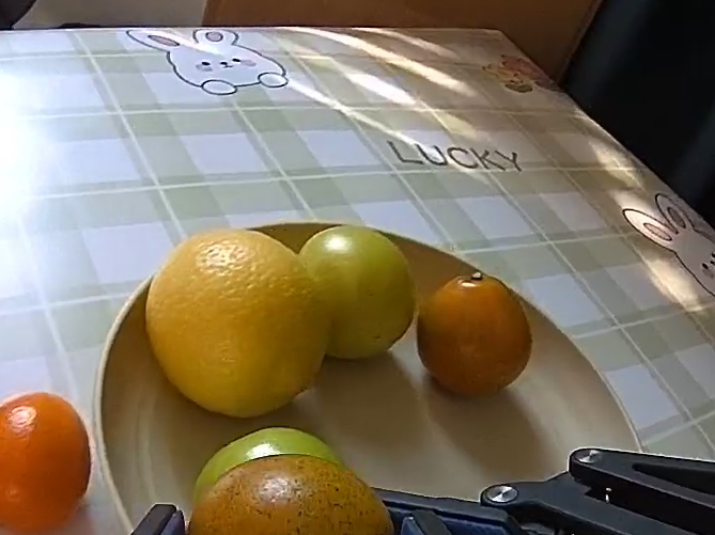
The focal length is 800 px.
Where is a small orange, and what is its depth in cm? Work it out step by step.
Pixel: (473, 334)
Edges: (454, 276), (492, 394)
Apparent size = sqrt((492 - 454)**2 + (394 - 276)**2) = 124 px
Physical size ~ 4.5 cm
Distance from the camera = focal length * physical size / apparent size = 800 * 4.5 / 124 = 29.0 cm
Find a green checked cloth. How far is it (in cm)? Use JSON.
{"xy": [199, 151], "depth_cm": 36.6}
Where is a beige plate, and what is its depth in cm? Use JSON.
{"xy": [573, 407], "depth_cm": 29.3}
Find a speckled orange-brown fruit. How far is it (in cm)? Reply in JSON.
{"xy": [292, 532], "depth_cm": 13.7}
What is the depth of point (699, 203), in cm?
57.0
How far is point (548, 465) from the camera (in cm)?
28.2
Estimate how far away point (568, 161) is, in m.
0.471
